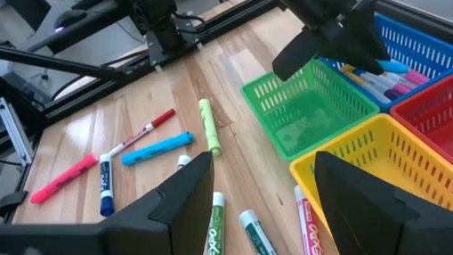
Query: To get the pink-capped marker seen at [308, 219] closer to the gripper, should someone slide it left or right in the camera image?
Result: left
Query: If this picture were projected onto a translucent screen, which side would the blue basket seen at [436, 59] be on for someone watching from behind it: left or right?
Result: left
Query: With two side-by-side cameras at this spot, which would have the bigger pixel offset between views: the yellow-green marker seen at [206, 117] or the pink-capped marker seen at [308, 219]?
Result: the pink-capped marker
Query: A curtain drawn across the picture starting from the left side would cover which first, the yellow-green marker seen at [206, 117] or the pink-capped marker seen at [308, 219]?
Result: the yellow-green marker
